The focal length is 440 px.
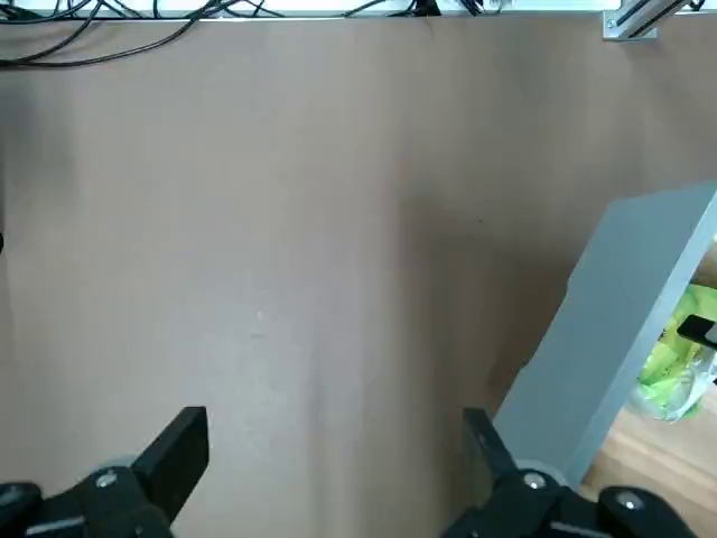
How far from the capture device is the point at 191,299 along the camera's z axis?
0.632 m

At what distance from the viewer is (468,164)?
643 millimetres

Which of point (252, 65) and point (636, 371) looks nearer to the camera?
point (636, 371)

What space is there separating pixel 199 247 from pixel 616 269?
527 mm

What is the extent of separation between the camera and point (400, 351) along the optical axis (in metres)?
0.646

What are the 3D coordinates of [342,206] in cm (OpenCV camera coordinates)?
(-2.7, -10.0, 63.7)

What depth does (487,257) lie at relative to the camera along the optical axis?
0.648m

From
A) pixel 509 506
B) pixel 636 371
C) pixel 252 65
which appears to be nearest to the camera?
pixel 509 506

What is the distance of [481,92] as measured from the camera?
0.641 meters

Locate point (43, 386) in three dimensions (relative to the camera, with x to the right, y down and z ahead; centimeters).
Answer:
(-46.2, 16.1, 62.7)

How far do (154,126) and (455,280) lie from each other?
49.3cm

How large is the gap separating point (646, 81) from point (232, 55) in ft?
2.030

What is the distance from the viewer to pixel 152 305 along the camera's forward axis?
630mm

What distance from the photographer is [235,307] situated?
0.635 meters

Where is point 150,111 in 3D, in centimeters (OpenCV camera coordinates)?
(-30.3, -23.7, 62.3)

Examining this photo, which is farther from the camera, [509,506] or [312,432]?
[312,432]

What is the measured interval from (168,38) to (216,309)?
15.64 inches

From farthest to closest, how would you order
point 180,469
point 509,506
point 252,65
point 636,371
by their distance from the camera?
1. point 252,65
2. point 636,371
3. point 180,469
4. point 509,506

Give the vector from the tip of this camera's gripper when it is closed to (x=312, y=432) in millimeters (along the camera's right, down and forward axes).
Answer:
(-64, 182, 488)

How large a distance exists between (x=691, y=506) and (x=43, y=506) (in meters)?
0.608

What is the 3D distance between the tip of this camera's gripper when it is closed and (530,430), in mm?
328

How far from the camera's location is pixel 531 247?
650 mm

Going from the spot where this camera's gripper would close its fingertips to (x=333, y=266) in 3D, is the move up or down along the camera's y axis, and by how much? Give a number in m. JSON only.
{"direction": "up", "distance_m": 0.064}

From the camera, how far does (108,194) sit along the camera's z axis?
62.4 centimetres

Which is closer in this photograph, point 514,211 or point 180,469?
point 180,469

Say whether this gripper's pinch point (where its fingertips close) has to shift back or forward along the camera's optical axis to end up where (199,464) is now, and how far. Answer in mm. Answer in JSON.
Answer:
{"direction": "back", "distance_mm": 20}

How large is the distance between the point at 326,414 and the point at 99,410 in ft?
1.092
